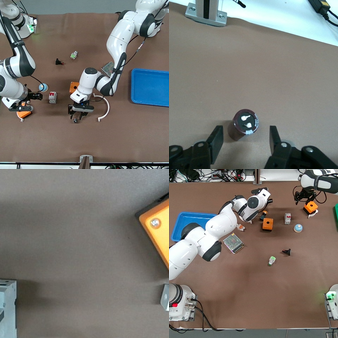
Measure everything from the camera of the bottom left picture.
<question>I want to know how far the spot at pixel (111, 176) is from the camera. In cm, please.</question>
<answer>Around 26.8 centimetres.</answer>
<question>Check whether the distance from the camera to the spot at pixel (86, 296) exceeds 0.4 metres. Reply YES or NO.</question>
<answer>NO</answer>
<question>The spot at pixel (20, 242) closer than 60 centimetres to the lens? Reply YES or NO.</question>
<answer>YES</answer>
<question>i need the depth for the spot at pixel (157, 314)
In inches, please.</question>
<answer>Close to 11.6 inches.</answer>
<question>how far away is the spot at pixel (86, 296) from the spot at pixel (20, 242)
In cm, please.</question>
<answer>I get 9.1 centimetres.</answer>
